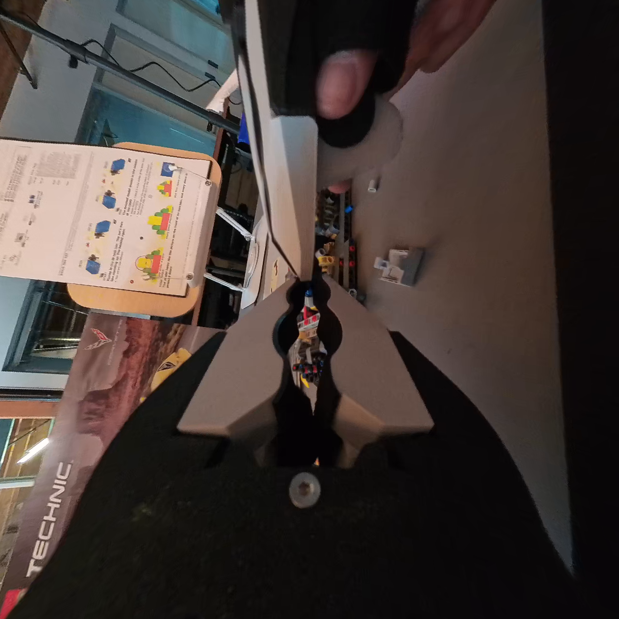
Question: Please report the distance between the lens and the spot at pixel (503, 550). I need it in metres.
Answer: ~0.043 metres

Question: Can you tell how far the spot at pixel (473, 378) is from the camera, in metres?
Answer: ~0.129 metres

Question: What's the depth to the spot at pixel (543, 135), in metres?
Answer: ~0.120 metres

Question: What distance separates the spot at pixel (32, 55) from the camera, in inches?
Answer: ~124.5 inches

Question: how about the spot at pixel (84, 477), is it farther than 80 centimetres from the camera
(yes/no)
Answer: no

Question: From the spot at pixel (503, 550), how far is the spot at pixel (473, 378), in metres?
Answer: ~0.100 metres

